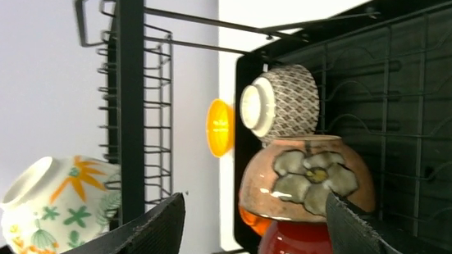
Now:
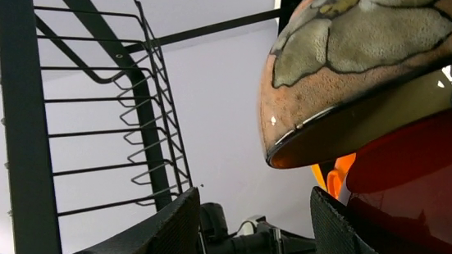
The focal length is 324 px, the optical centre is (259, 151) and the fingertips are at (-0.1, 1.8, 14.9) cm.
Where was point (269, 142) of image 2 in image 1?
[257, 210]
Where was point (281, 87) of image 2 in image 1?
[277, 197]
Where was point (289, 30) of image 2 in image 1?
[287, 166]
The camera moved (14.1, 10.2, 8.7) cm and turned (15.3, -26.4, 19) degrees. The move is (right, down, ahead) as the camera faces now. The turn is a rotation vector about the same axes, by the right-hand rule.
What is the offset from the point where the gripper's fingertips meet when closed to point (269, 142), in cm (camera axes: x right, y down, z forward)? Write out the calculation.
In image 1: (257, 210)
Lens distortion: small
With the camera's turn undone = (257, 210) rotated by (-15.3, 26.4, -19) degrees = (466, 289)
Parallax in x = 466 - 269 = 197 px
Pixels from centre = 466 - 259 = 207 px
Depth = (focal length · move right - pixels from centre · move ahead) / parallax = (324 · 14.1 - 207 · 8.7) / 197 = (4568.4 - 1800.9) / 197 = 2767.5 / 197 = 14.0 cm
Right of the camera = (x - centre x) · depth / focal length = (269 - 259) · 14.0 / 324 = 0.4 cm
Down from the camera = (y - centre y) · depth / focal length = (142 - 151) · 14.0 / 324 = -0.4 cm
Offset = (right, down, depth) - fingertips = (0.4, -0.4, 14.0) - (-0.1, 1.8, 14.9) = (0.5, -2.2, -0.9) cm
Between the fingers? no
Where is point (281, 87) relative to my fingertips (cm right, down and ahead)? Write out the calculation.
In image 1: (277, 197)
Lens distortion: small
With the camera's turn undone = (277, 197) rotated by (-15.3, 26.4, -19) degrees = (486, 267)
Parallax in x = 486 - 281 = 205 px
Pixels from centre = 486 - 259 = 227 px
Depth = (focal length · move right - pixels from centre · move ahead) / parallax = (324 · 14.1 - 227 · 8.7) / 205 = (4568.4 - 1974.9) / 205 = 2593.5 / 205 = 12.7 cm
Right of the camera = (x - centre x) · depth / focal length = (281 - 259) · 12.7 / 324 = 0.9 cm
Down from the camera = (y - centre y) · depth / focal length = (87 - 151) · 12.7 / 324 = -2.5 cm
Offset = (right, down, depth) - fingertips = (0.9, -2.5, 12.7) - (-0.1, 1.8, 14.9) = (1.0, -4.3, -2.2) cm
Between the fingers? no
